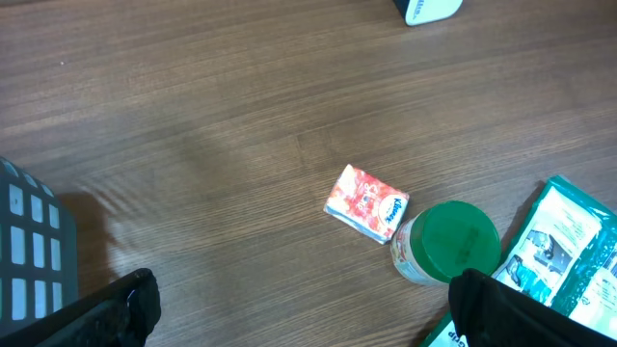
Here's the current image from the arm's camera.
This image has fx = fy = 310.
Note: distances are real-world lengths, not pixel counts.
line length point [116, 96] to point [419, 88]: 375 millimeters.
depth of point [551, 144]: 386 millimeters.
nearest to cam (point [116, 96]|point [541, 318]): Point [541, 318].
point [283, 182] camera depth: 345 millimeters.
